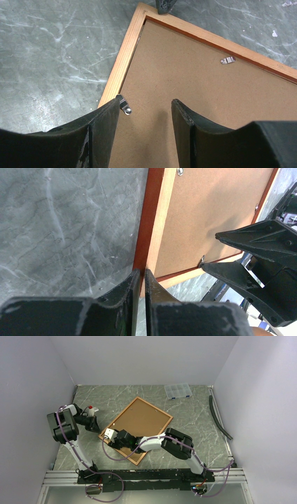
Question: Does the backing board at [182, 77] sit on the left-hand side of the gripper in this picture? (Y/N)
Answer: N.

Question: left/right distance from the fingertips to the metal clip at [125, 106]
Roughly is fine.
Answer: About 2 centimetres left, I think.

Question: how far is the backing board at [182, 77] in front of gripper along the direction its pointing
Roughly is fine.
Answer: Looks like 4 centimetres.

